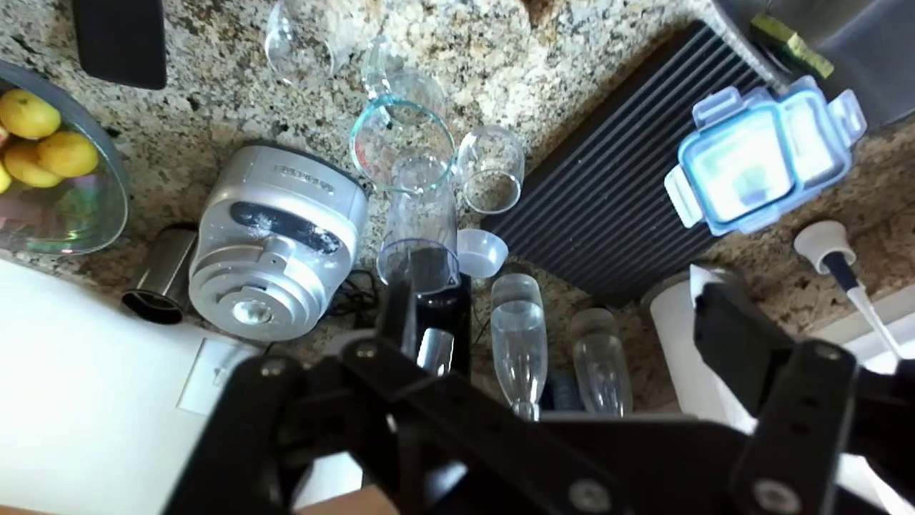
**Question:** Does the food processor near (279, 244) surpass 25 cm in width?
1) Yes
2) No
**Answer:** 2

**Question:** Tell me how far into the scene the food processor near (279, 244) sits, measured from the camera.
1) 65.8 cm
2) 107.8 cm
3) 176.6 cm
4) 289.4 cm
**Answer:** 1

